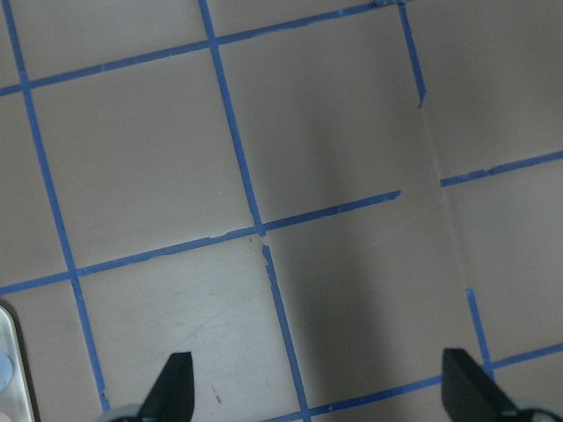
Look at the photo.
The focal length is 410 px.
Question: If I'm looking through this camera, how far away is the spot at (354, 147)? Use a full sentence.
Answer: The distance between the lens and the spot at (354, 147) is 51.7 centimeters.

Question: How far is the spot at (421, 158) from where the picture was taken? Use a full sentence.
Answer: The depth of the spot at (421, 158) is 51.9 centimeters.

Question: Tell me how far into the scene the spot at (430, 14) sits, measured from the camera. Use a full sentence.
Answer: The range from the camera to the spot at (430, 14) is 52.0 centimeters.

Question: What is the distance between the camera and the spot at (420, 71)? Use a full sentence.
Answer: The spot at (420, 71) has a depth from the camera of 51.9 centimeters.

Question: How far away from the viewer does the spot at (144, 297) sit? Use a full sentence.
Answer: Seen from the camera, the spot at (144, 297) lies at a depth of 51.0 centimeters.

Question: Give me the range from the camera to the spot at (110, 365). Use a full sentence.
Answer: The spot at (110, 365) sits 50.8 centimeters from the camera.

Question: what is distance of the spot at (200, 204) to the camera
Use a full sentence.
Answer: Relative to the camera, the spot at (200, 204) sits at a depth of 51.2 centimeters.

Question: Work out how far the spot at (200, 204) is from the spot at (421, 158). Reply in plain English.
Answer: Straight-line distance, the spot at (200, 204) to the spot at (421, 158): 28.7 centimeters.

